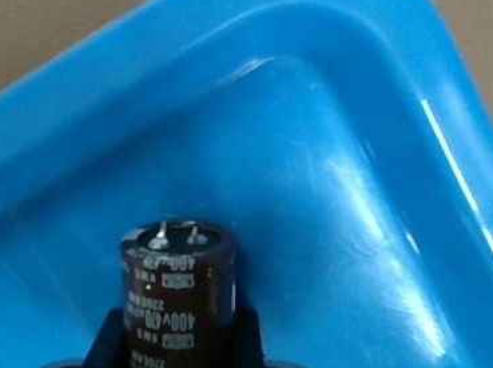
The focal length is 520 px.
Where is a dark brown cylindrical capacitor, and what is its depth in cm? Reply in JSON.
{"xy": [178, 260], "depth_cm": 12.4}
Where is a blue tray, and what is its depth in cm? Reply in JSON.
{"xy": [285, 100], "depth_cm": 13.9}
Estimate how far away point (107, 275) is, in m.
0.15
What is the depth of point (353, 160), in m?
0.14
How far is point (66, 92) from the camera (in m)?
0.11
